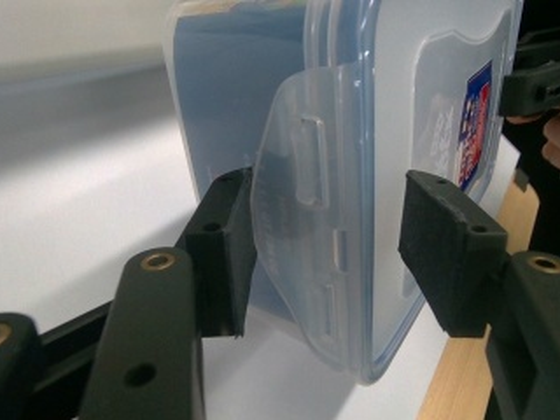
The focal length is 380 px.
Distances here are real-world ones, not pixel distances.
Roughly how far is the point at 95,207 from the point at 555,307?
0.17m

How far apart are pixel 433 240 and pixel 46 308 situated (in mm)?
138

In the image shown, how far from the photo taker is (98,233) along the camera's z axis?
16.9cm

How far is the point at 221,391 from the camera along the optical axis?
0.16 metres

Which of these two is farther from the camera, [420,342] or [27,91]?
[420,342]

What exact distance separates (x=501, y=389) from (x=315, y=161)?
0.07 m

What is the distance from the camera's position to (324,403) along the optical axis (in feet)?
0.58

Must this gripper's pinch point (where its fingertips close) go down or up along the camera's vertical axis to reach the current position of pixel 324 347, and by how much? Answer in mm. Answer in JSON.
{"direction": "down", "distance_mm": 53}

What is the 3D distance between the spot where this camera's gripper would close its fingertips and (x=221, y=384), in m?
0.10

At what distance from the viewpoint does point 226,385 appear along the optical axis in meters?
0.16

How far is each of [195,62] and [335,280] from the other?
8.8 centimetres

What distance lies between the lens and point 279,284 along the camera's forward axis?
0.15 meters

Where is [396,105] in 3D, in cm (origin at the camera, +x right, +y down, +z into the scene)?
(3.6, -3.2, 11.5)

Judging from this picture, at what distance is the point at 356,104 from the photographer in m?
0.10

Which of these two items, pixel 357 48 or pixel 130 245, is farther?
pixel 130 245

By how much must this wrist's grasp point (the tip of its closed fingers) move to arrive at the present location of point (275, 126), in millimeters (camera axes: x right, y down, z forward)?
(-18, -27, 3)

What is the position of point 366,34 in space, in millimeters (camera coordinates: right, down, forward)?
(21, -43, 90)

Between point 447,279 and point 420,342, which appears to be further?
point 420,342

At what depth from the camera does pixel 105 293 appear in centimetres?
15.8

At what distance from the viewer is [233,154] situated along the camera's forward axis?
0.460 feet

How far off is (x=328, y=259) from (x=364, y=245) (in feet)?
0.05

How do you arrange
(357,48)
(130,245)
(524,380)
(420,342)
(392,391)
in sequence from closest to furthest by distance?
(524,380)
(357,48)
(130,245)
(392,391)
(420,342)

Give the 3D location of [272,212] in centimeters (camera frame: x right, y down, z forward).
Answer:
(-0.2, 0.1, 13.0)

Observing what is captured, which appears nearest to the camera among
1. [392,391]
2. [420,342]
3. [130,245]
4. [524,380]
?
[524,380]

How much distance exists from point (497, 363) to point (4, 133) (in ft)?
0.66

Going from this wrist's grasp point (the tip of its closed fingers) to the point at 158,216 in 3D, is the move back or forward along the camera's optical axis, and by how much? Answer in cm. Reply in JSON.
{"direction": "forward", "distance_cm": 7.7}

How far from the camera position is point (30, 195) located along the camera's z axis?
0.16 meters
